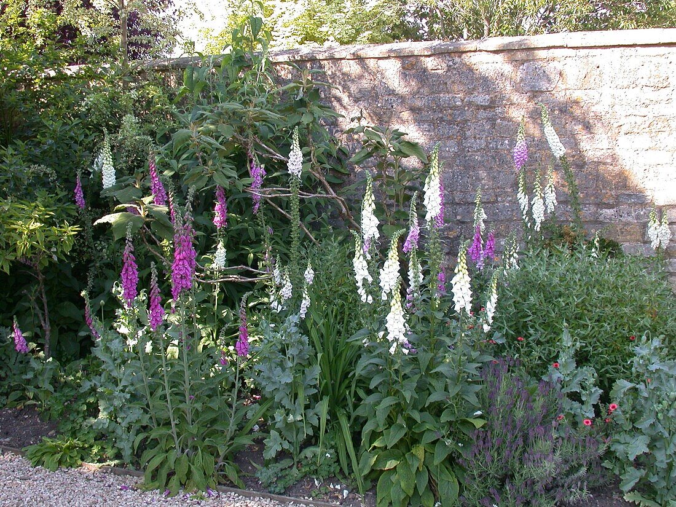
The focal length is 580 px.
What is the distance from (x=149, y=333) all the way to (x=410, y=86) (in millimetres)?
3034

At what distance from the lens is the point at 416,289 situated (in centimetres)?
297

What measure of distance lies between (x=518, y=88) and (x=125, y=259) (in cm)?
356

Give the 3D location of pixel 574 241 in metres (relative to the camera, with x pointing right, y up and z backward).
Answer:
(1.88, 0.10, -4.64)

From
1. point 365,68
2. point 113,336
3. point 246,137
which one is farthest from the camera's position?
point 365,68

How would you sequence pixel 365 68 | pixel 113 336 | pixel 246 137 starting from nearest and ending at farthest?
1. pixel 113 336
2. pixel 246 137
3. pixel 365 68

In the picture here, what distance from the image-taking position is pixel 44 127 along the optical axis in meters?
4.61

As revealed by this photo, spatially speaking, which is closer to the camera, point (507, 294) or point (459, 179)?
point (507, 294)

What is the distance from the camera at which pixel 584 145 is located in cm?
486

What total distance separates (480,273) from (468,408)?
128 cm

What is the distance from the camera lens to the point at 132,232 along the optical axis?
3.29m

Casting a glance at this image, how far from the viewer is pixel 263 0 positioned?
11242mm

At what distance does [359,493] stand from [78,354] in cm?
244

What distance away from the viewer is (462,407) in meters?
2.85

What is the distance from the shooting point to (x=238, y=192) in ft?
14.7

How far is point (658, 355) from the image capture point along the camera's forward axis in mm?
2994

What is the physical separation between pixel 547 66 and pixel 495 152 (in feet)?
2.64

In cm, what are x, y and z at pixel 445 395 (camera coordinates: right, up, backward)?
(51, -68, -279)

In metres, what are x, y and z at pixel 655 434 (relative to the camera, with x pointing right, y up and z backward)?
(1.52, -0.87, -2.80)

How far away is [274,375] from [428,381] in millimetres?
827

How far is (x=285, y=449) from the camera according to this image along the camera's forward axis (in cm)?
323

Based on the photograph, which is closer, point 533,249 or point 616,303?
point 616,303

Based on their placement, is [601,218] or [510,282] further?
[601,218]
